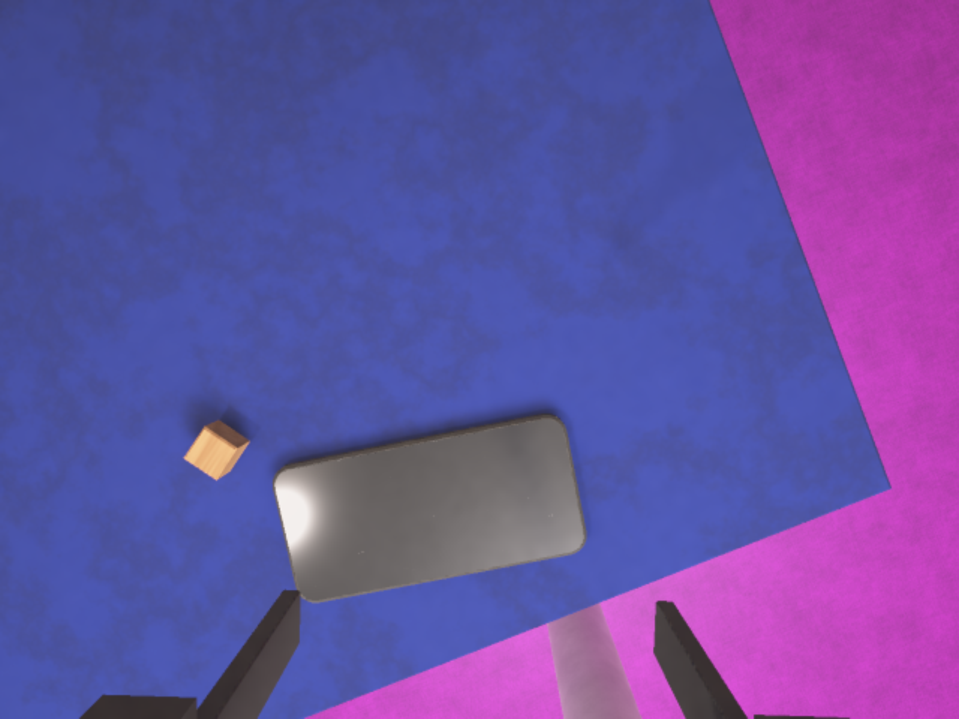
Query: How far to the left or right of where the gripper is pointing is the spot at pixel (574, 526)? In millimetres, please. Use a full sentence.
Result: The off-center distance of the spot at pixel (574, 526) from the gripper centerline is 48 millimetres to the right.
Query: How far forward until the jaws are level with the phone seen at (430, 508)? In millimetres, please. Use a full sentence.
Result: Counting only the direction the gripper points, the phone seen at (430, 508) is ahead of the jaw tips by 194 millimetres.
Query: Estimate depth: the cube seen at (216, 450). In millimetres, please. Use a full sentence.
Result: The image puts the cube seen at (216, 450) at a depth of 337 millimetres.
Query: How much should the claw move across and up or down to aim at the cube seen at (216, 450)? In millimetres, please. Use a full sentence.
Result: The alignment correction needed for the cube seen at (216, 450) in the gripper's frame is 132 millimetres to the left and 2 millimetres up.
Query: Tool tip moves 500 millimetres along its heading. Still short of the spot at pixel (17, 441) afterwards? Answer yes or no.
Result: No
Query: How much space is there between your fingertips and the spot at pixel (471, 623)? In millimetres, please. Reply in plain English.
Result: Distance from the fingertips to the spot at pixel (471, 623): 225 millimetres.
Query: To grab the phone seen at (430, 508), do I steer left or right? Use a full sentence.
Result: Horizontally, the phone seen at (430, 508) is offset from the gripper to the left.
